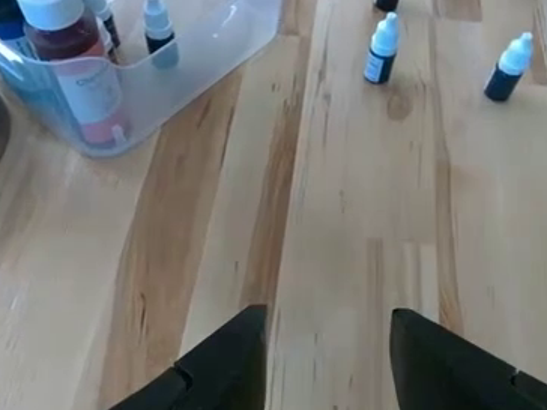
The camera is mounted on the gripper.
<question>If a tool must reach the white cap seen at <519, 54> from the side not facing the red bottle seen at <60, 27>, is that right or left, from the camera's view?</question>
<answer>Right</answer>
<question>Which half of the picture would contain the white cap seen at <519, 54>, left or right, after a flip that keeps the left and right edges where they are?</question>
<answer>Right</answer>
